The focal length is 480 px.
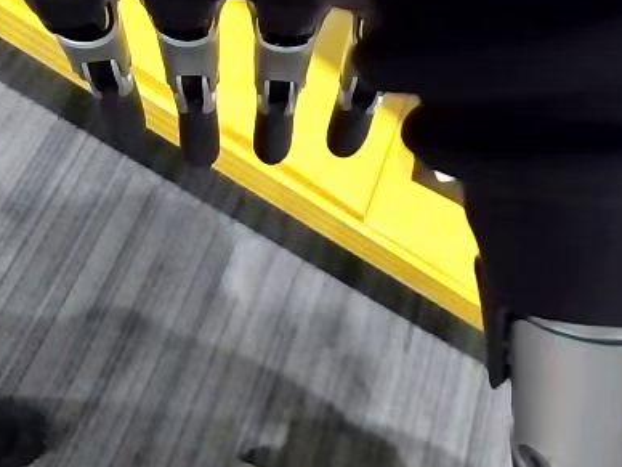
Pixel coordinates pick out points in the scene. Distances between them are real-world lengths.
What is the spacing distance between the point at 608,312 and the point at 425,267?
0.43 metres

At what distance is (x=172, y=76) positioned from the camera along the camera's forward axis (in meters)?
0.15

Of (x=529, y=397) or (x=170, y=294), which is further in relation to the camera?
(x=170, y=294)

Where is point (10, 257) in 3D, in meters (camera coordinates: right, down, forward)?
(-0.330, 0.027, 0.520)

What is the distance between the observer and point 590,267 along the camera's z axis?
0.07 m

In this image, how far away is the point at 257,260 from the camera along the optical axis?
0.65 metres

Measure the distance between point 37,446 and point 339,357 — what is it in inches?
14.53

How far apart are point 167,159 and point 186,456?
0.36 metres

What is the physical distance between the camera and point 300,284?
669 millimetres

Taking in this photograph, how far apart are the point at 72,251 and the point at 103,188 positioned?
0.08 m

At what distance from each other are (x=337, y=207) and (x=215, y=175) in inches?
9.62

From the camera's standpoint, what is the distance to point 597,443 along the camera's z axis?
10.7cm

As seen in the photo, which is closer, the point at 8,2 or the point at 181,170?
the point at 8,2

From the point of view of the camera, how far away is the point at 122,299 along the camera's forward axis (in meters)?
0.56

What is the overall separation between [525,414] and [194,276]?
20.77 inches

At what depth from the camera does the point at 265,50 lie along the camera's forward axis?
0.13 metres

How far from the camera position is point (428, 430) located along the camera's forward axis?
2.335ft

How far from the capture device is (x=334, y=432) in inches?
25.25

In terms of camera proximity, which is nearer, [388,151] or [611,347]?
[611,347]

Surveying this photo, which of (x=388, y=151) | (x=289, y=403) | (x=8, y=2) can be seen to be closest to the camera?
(x=8, y=2)

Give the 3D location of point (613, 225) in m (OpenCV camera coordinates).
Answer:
(0.038, -0.001, 0.062)

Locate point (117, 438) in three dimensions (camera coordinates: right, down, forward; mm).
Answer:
(-214, 226, 530)

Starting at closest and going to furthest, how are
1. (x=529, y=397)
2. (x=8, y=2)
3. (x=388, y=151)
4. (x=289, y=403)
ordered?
1. (x=529, y=397)
2. (x=8, y=2)
3. (x=388, y=151)
4. (x=289, y=403)
